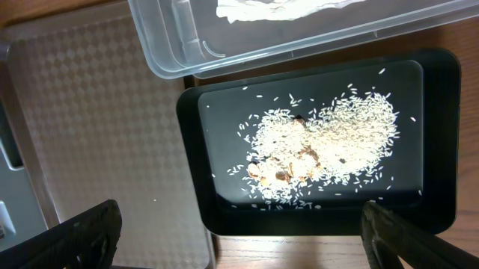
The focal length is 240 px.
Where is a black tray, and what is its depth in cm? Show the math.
Pixel: (420, 78)
Opposite edges: (185, 146), (457, 140)
Span in pixels = √((457 - 185)² + (146 - 140)²) = 272 px
True span ≈ 27.9 cm
Depth = focal length · true span / span in pixels = 240 · 27.9 / 272 = 24.6 cm
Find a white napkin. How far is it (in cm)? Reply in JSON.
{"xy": [242, 12], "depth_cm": 24.5}
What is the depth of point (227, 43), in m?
0.28
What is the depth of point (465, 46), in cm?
23.3
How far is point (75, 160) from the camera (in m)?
0.38
